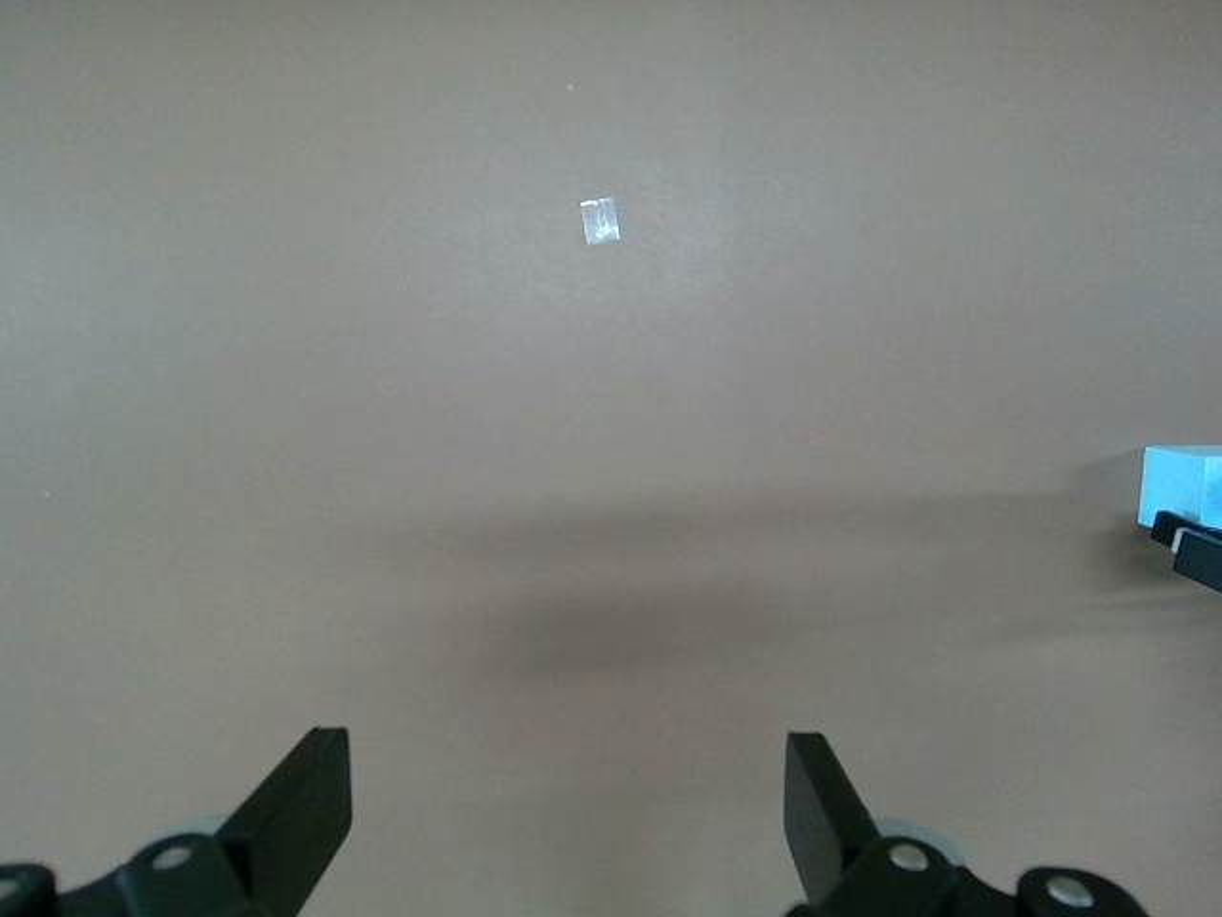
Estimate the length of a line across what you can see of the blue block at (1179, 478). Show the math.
Physical span ~ 4.9 cm
Endpoints: (1179, 446), (1179, 514)
Span in pixels = 514 - 446 = 68 px
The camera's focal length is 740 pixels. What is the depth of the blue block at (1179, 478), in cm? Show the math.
Distance from the camera = focal length * physical span / span in pixels = 740 * 4.9 / 68 = 53.3 cm
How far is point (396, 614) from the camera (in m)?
0.584
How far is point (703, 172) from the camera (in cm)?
52.3
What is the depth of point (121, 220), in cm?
53.9
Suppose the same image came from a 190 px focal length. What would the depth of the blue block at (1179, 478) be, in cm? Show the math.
Distance from the camera = focal length * physical span / span in pixels = 190 * 4.9 / 68 = 13.7 cm
